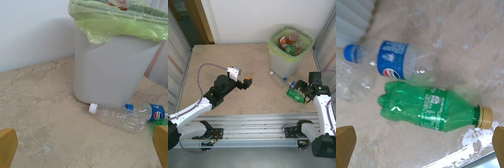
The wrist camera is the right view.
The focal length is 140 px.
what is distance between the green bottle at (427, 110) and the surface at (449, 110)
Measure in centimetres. Roughly 2.9 cm in a straight line.
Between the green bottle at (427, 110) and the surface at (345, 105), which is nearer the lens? The nearer one is the green bottle at (427, 110).
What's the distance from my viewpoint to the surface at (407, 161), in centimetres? Around 24.9 cm.
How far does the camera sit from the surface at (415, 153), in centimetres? Somewhere near 24.5 cm.
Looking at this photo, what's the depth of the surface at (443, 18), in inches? Approximately 9.2 in.
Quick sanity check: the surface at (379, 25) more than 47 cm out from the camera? no
